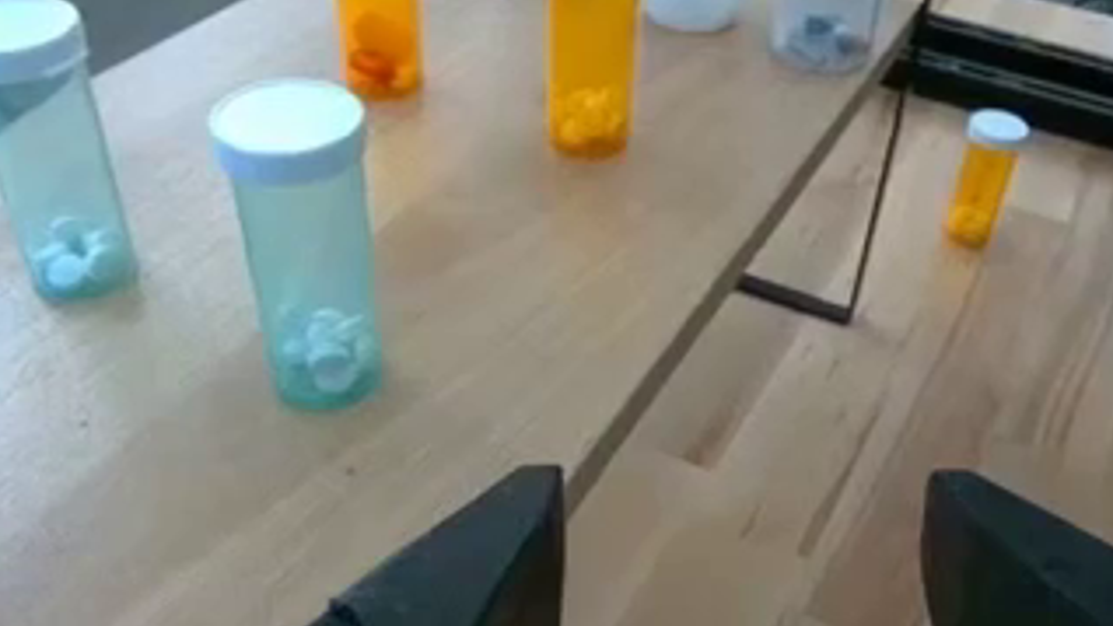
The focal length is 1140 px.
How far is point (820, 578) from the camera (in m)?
0.388
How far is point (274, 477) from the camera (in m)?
0.214
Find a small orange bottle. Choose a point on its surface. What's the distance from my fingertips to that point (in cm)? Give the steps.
Where the fingertips would meet: pixel (767, 526), depth ≈ 11.0 cm
Small orange bottle: pixel (992, 127), depth ≈ 52.1 cm
Forward = object depth − fingertip depth = 52.1 − 11.0 = 41.1 cm
Right of the fingertips ≈ 14.2 cm
Down from the fingertips ≈ -11.1 cm
Distance = √(forward² + right² + down²) = √(41.1² + 14.2² + (-11.1)²) = 44.9 cm
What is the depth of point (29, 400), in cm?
22.5
